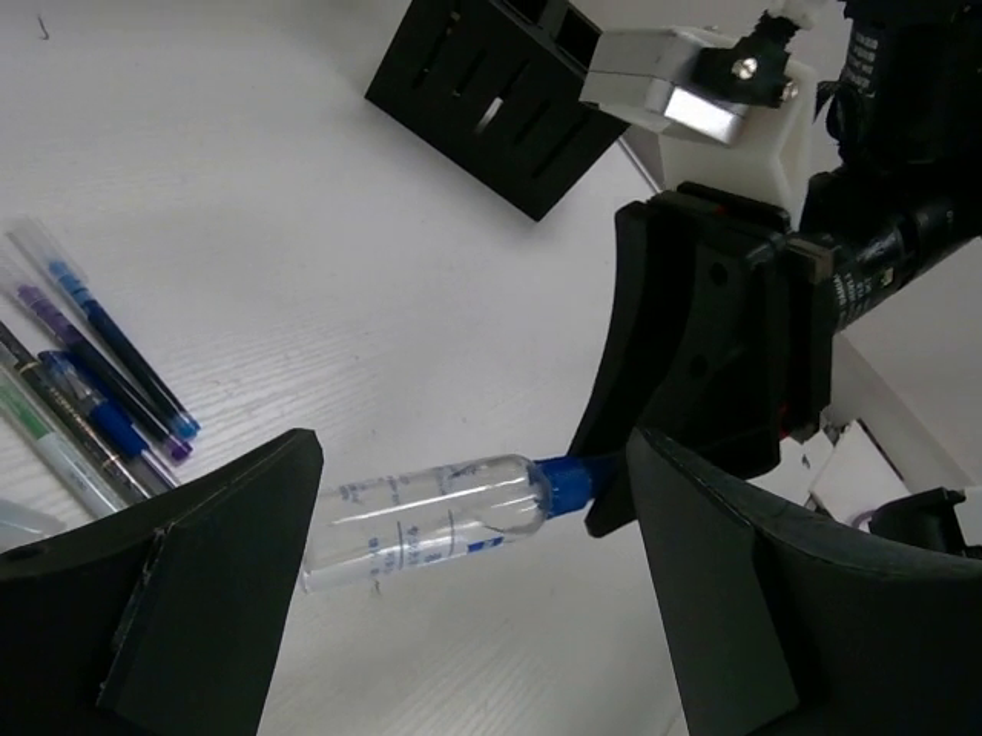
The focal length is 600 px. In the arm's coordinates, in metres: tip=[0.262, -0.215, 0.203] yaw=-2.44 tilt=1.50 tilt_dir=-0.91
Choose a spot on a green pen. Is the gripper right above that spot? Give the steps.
Green pen: pixel (49, 443)
Going straight down, the gripper lands at: (390, 509)
Gap right in the picture ~ -0.110 m
Gap up in the picture ~ 0.054 m
Picture right, in the arm's axes = (cos(yaw), sin(yaw)) = (cos(-2.44), sin(-2.44)) = (-0.764, -0.645)
Picture up, in the arm's axes = (-sin(yaw), cos(yaw)) = (0.645, -0.764)
Move = gap right * picture right + gap up * picture up = -0.110 * (-0.764, -0.645) + 0.054 * (0.645, -0.764) = (0.119, 0.030) m
Goal = tip + move = (0.262, -0.215) + (0.119, 0.030) = (0.381, -0.185) m
Distance to move = sqrt(0.119**2 + 0.030**2) = 0.123 m
Lined up (within 0.02 m)? 0.123 >= 0.02, so no
